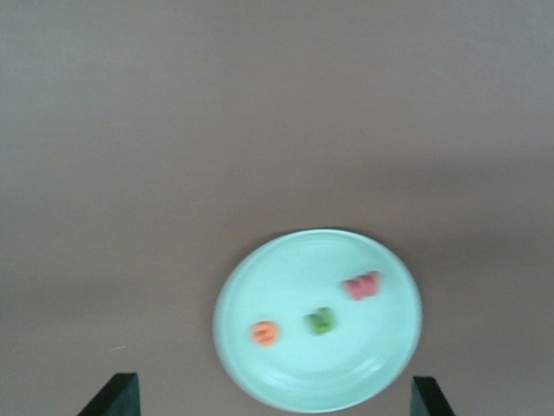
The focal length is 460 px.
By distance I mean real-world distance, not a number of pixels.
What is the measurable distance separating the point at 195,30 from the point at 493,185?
31.4 centimetres

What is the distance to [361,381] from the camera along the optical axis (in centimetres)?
47.6

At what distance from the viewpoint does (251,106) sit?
42.1cm

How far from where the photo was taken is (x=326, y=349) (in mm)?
476

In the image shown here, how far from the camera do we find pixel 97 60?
411 mm

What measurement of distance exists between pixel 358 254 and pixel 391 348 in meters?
0.108

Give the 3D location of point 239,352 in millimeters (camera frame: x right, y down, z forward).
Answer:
(-38, 146, 468)

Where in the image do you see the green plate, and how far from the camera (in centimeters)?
(319, 385), 48.2 centimeters

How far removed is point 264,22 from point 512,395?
47.4 cm

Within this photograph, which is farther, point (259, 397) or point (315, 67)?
point (259, 397)

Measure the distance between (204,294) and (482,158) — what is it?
0.995 ft

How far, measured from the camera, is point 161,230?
0.447 metres

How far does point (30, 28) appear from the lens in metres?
0.405

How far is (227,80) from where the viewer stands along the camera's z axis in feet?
1.363

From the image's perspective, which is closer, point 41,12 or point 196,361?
point 41,12

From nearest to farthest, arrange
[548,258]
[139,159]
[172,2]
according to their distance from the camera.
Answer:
[172,2] → [139,159] → [548,258]

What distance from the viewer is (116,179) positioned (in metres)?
0.436

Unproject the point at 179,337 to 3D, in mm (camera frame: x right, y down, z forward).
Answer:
(-98, 132, 475)
